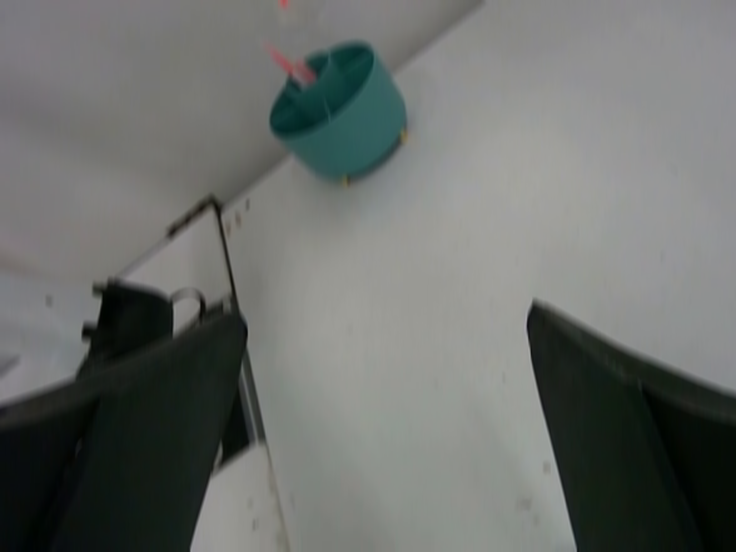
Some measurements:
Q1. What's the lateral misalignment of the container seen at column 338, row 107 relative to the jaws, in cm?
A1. Probably 6.5 centimeters left.

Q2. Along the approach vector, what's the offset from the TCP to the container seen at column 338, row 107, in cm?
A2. 40.2 centimeters forward.

